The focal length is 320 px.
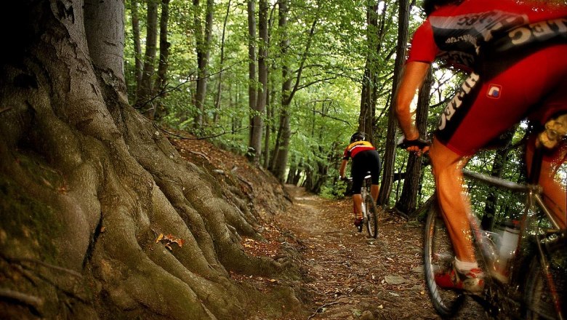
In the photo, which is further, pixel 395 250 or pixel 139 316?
pixel 395 250

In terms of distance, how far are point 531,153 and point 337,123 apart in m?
18.9

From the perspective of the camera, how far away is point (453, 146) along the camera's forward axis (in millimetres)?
2240

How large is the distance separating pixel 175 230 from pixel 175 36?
44.7ft

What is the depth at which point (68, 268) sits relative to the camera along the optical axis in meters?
2.01

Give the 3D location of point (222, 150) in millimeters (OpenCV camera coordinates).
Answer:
(-2289, -366, 12102)

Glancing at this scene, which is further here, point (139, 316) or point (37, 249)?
point (139, 316)

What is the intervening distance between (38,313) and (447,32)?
2.85m

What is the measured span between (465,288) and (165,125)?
8837 millimetres

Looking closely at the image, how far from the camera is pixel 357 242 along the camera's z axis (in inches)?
263

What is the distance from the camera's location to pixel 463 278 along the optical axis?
2324mm

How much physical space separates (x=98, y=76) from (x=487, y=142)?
3.75 metres

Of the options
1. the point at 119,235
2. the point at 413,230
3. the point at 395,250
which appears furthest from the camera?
the point at 413,230

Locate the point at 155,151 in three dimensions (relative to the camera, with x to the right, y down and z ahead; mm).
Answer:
(-1536, -100, 3887)

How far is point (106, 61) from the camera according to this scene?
373cm

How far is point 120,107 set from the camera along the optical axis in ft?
12.2

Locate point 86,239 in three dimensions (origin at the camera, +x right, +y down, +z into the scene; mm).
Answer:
(-1355, 549, 2238)

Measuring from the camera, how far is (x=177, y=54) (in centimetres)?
1150

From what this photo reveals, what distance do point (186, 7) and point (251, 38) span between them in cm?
221

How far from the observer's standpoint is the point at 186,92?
7.71 metres

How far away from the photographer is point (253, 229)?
5254 millimetres

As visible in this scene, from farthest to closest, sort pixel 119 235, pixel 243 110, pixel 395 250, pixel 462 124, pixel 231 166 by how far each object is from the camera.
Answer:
pixel 231 166, pixel 243 110, pixel 395 250, pixel 119 235, pixel 462 124
